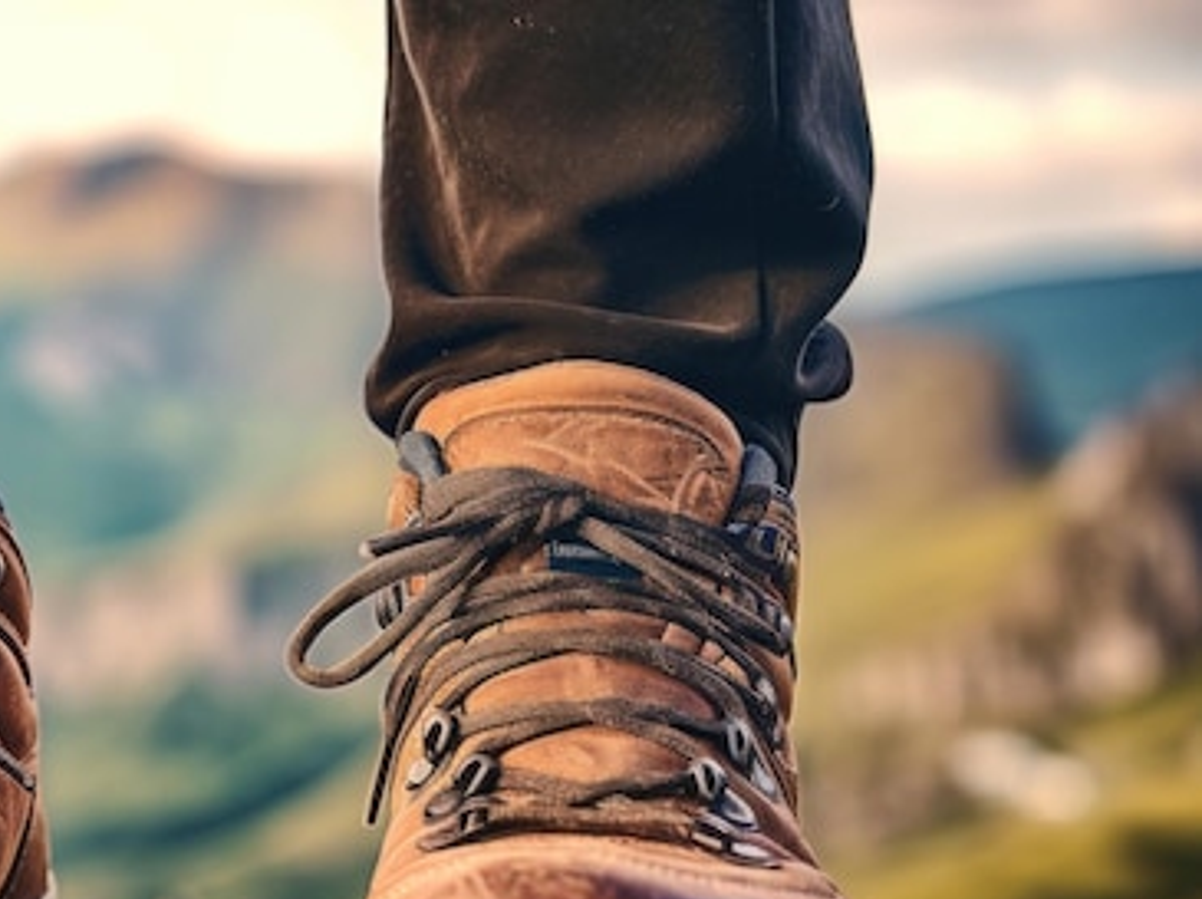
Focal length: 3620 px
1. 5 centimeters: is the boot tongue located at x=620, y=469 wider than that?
yes
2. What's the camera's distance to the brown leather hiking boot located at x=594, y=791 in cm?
82.2 centimeters
